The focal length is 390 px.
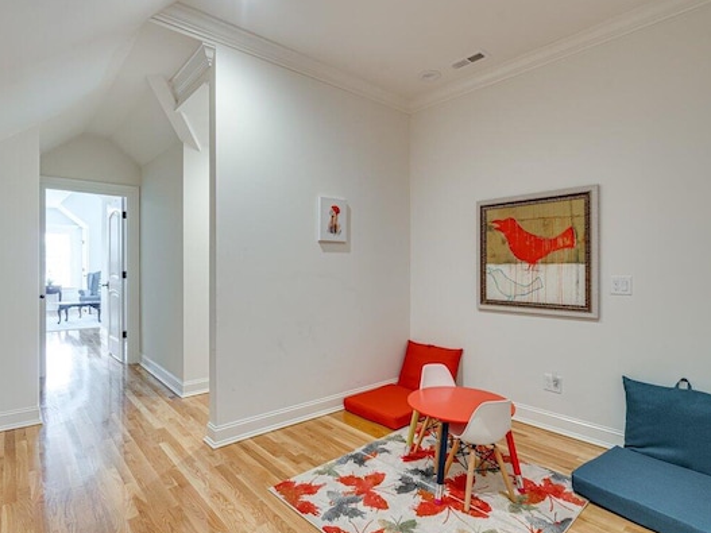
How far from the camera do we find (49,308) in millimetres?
10321

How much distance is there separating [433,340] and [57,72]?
141 inches

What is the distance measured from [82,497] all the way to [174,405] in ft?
4.89

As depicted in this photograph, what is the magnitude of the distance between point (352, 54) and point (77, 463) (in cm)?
356

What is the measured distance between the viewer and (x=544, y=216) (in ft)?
10.2

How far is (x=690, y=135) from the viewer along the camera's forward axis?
2513mm

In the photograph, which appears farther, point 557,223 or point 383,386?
point 383,386

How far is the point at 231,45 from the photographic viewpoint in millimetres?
2832

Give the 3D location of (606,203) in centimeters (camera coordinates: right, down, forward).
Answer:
(177, -45, 284)

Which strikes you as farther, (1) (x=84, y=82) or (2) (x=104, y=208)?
(2) (x=104, y=208)

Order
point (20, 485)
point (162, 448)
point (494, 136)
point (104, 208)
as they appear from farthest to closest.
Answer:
point (104, 208), point (494, 136), point (162, 448), point (20, 485)

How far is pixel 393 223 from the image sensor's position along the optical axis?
13.1 feet

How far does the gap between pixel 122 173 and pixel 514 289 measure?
4752mm

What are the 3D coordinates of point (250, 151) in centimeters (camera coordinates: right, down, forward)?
(-79, -86, 293)

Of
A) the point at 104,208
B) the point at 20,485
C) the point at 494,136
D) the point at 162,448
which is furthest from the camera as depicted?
the point at 104,208

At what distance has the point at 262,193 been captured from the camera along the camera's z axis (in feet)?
9.83

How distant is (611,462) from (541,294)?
1211mm

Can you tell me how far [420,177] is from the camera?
405 centimetres

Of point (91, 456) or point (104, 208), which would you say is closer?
point (91, 456)

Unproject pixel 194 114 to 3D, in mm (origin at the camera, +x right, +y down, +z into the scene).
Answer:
(-1475, -1395, 3551)

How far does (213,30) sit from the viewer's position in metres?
2.71

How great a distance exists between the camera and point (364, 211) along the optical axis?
3732mm

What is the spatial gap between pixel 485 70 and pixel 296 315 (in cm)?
262
